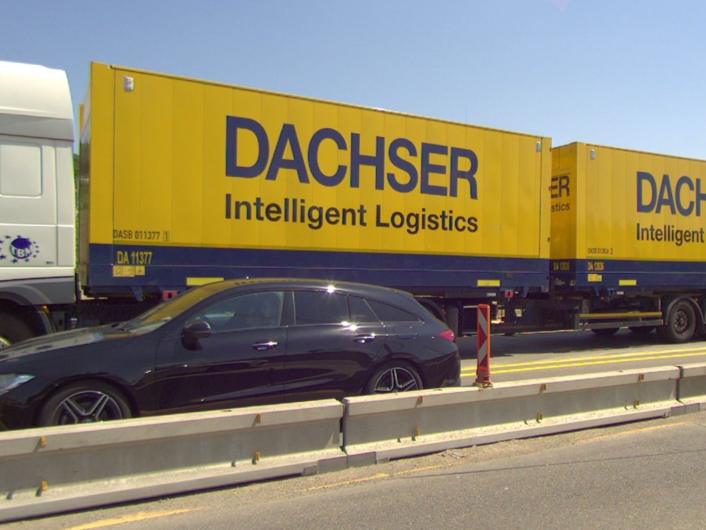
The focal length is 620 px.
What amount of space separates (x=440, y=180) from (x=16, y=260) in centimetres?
622

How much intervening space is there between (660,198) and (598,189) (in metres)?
1.90

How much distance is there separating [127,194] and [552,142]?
7458 mm

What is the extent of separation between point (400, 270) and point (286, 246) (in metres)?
2.02

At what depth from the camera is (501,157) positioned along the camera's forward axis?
11000 mm

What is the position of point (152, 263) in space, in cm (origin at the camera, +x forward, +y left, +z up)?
(839, 261, 2)

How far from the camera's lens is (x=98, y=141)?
820cm

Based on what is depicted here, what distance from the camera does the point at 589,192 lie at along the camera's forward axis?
39.4 feet

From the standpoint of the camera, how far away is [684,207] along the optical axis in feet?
43.3

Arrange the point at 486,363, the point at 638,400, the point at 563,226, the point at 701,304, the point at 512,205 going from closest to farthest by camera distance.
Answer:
the point at 486,363 < the point at 638,400 < the point at 512,205 < the point at 563,226 < the point at 701,304

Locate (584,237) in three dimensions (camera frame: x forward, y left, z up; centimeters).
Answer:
(1207, -462, 53)

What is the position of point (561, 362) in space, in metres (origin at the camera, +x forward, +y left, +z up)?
(9.95, -3.43, -1.54)

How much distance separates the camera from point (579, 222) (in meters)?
12.2

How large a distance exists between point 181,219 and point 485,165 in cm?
529

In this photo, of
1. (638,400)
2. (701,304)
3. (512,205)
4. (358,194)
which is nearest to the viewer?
(638,400)

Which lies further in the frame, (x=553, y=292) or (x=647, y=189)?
(x=553, y=292)

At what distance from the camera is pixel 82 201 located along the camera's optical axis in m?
8.08

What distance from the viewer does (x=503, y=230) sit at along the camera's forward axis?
11.1 metres

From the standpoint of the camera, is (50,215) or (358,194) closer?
(50,215)

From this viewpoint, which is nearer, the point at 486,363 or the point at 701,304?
the point at 486,363

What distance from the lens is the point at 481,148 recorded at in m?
10.8

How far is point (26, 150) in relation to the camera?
25.7 feet

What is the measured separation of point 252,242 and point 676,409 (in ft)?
19.1
